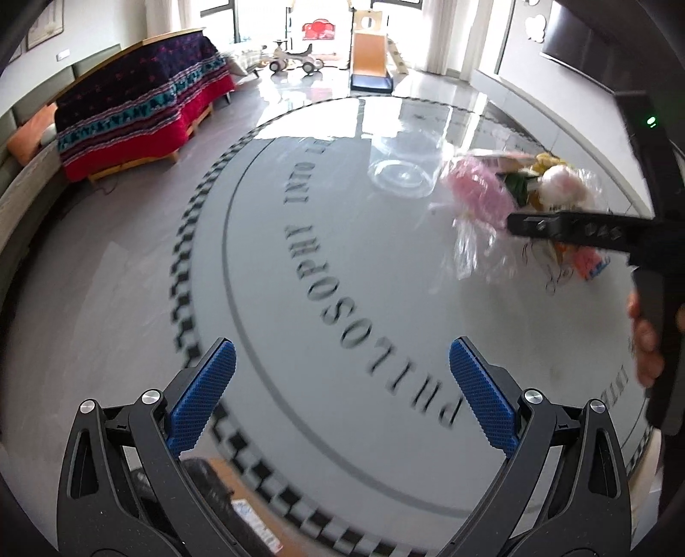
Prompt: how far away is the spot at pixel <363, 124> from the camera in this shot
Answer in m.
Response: Maybe 0.375 m.

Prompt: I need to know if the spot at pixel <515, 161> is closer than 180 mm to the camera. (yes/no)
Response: No

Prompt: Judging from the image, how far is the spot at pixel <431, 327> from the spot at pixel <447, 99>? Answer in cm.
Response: I get 251.9 cm.

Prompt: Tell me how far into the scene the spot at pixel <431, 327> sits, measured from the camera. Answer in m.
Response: Around 0.185 m.

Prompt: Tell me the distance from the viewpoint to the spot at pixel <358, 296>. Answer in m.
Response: Looks like 0.197 m.

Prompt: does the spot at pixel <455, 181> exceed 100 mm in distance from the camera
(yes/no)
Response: Yes

